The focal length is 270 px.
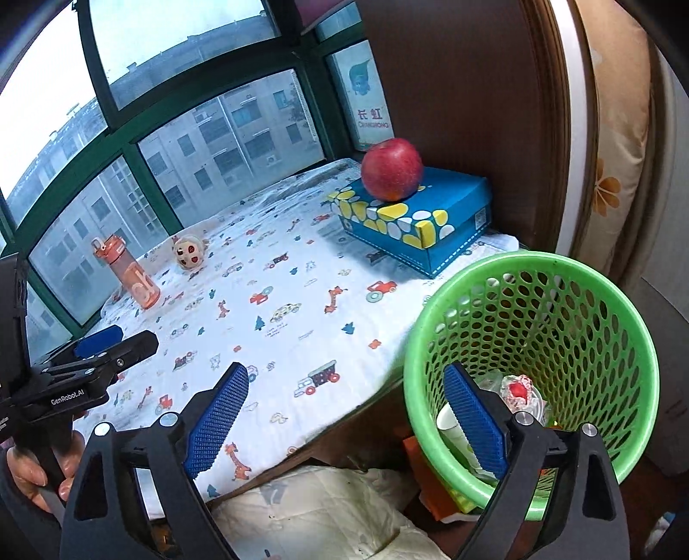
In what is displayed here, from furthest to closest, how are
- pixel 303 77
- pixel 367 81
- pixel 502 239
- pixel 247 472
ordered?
pixel 367 81, pixel 303 77, pixel 502 239, pixel 247 472

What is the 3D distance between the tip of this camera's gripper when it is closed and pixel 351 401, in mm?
145

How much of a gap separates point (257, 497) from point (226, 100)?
0.975 metres

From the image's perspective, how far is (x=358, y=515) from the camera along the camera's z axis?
0.891 ft

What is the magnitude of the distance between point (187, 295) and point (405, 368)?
51.8cm

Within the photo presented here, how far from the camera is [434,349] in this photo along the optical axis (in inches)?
9.77

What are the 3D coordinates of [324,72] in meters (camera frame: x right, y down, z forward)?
(-0.064, -0.730, 0.647)

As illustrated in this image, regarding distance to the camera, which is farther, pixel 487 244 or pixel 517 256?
pixel 487 244

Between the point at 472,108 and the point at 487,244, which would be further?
the point at 487,244

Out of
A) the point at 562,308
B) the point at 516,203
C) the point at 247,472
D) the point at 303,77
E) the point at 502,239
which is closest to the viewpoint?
the point at 247,472

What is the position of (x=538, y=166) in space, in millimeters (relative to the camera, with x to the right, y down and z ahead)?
(242, -158, 235)

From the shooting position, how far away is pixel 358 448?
387mm

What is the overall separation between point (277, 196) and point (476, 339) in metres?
0.681

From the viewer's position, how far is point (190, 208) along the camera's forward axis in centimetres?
73.1

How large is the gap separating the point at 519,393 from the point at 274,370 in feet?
1.039

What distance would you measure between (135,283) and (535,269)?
0.790 m

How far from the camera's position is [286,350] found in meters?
0.334

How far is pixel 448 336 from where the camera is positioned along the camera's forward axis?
0.275 metres

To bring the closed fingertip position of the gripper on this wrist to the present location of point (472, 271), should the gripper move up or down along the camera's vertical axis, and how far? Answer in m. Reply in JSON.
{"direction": "up", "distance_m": 0.060}

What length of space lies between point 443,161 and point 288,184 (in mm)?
568

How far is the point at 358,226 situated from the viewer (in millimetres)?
431

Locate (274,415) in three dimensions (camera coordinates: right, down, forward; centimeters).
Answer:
(-7.7, 13.6, 26.7)

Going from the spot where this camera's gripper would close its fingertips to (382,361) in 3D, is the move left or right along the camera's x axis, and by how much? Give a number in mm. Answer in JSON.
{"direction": "right", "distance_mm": 40}

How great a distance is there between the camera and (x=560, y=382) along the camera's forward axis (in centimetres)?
27.6

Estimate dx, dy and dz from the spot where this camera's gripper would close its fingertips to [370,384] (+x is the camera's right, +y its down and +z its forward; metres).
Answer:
(0.026, 0.057, 0.131)

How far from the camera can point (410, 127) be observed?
392 millimetres

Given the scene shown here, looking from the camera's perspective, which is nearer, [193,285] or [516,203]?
[516,203]
